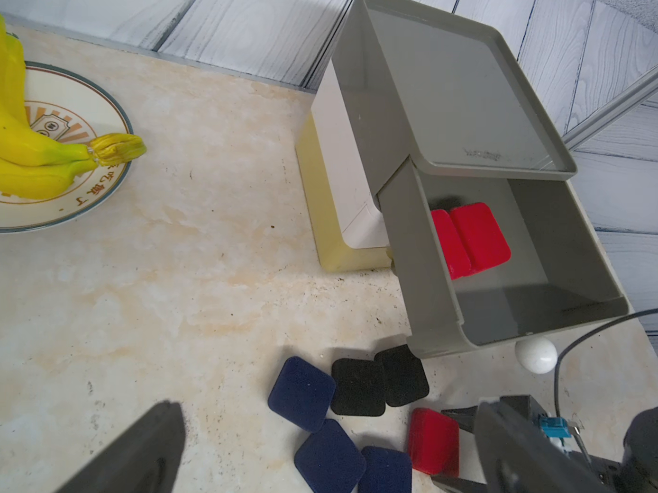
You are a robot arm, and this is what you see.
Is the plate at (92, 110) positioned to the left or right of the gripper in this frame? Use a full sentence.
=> Compared with the jaws, the plate at (92, 110) is off to the left.
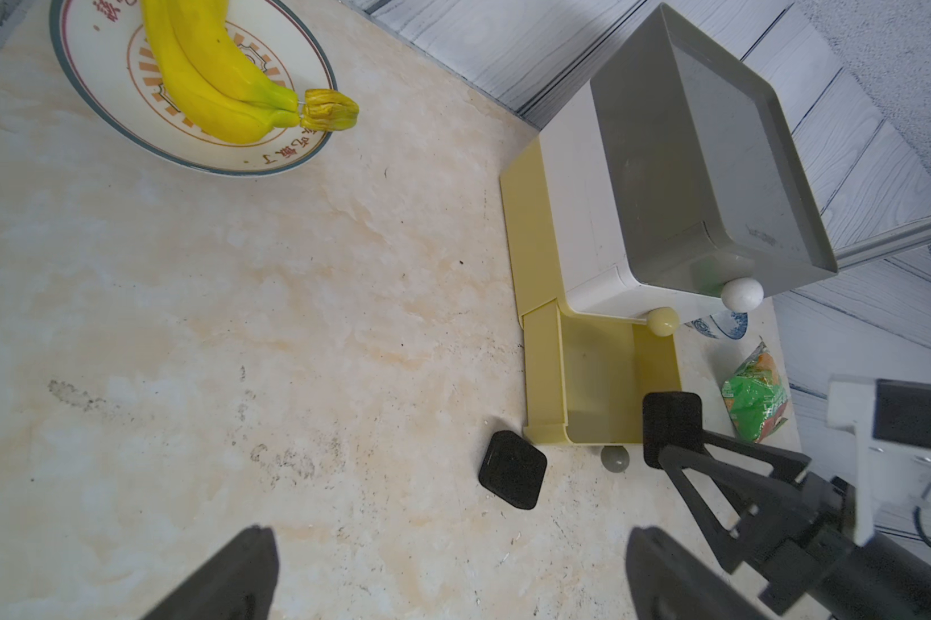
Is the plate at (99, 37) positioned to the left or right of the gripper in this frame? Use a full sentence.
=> Compared with the jaws, the plate at (99, 37) is off to the left.
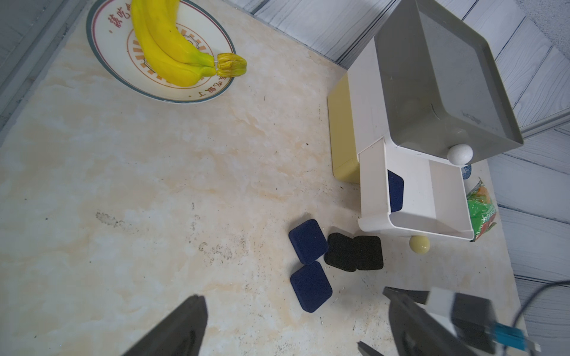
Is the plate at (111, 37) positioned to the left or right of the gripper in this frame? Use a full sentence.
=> Compared with the jaws, the plate at (111, 37) is off to the left.
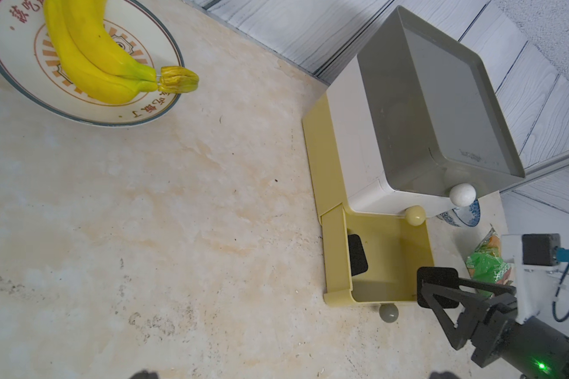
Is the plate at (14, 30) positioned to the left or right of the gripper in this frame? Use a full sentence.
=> Compared with the jaws, the plate at (14, 30) is off to the left.
